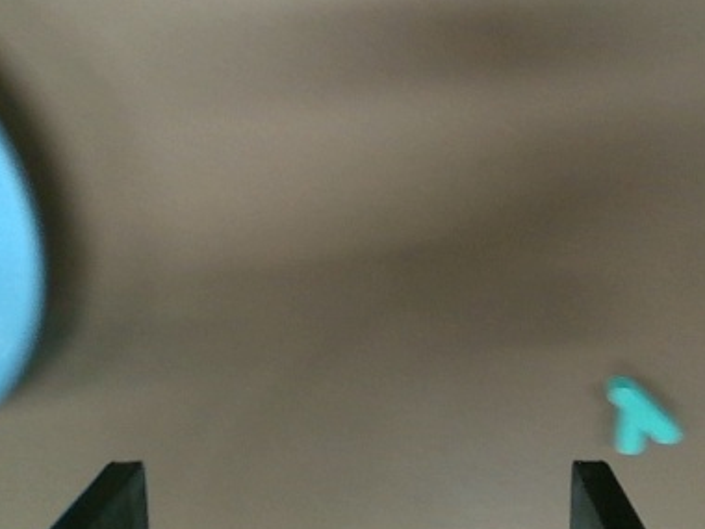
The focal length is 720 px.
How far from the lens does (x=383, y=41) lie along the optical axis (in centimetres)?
22.9

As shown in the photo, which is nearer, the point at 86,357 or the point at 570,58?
the point at 570,58

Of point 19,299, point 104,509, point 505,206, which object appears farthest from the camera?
point 19,299

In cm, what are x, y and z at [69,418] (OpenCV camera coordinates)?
(-11.7, 6.3, 31.3)

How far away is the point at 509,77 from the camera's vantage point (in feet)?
0.75

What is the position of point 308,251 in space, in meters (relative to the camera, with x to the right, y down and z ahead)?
(-0.016, -0.005, 0.266)

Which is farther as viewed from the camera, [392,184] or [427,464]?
[427,464]

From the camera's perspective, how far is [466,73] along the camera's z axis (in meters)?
0.23

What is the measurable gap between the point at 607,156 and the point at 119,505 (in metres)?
0.18

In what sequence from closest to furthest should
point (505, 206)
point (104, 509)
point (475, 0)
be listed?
point (104, 509) → point (475, 0) → point (505, 206)

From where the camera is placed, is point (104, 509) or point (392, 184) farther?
point (392, 184)

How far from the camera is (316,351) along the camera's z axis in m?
0.28

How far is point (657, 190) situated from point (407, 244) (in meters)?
0.09

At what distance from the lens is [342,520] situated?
32.2cm

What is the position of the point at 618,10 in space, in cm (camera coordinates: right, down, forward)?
(8.4, -8.0, 21.6)

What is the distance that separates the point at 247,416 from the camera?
0.994ft

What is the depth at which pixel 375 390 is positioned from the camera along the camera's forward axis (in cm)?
29.1

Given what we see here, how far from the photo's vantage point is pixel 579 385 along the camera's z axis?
10.98 inches

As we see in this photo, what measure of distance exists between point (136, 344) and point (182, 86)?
0.351 ft

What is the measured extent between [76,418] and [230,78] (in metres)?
0.16

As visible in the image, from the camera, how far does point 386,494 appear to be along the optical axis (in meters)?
0.31

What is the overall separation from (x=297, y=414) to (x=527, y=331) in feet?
0.33

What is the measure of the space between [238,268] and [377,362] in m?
0.07
